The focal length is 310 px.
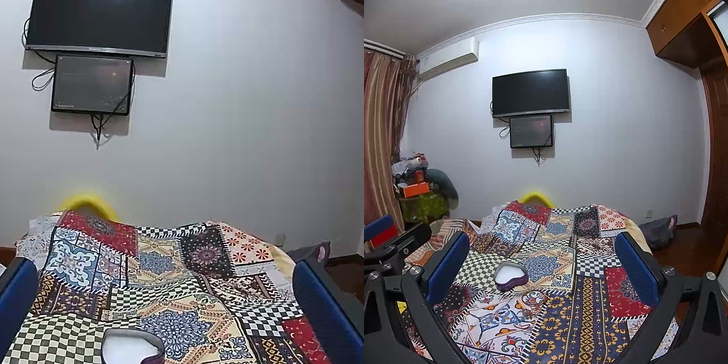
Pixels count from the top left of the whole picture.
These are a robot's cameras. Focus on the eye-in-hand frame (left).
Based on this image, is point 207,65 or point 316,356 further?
point 207,65

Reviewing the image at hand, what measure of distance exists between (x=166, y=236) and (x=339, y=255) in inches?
69.49

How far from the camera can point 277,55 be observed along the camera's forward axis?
1.699 m

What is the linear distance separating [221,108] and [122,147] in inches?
23.03

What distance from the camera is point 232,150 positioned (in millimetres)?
1746

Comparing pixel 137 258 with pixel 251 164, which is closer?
pixel 137 258

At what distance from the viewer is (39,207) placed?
1540 mm

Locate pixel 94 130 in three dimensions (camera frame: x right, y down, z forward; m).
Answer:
(-0.454, -0.270, 1.539)

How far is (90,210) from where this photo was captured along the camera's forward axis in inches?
62.39

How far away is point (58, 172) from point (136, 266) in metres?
0.928

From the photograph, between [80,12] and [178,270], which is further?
[80,12]

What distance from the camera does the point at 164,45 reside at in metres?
1.472

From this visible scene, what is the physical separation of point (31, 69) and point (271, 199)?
1598 mm

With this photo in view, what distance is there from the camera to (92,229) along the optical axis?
0.887m

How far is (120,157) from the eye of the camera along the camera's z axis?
159.9 centimetres

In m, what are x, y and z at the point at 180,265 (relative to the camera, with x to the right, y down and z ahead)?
(-0.004, 0.247, 0.883)

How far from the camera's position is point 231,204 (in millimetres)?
1815
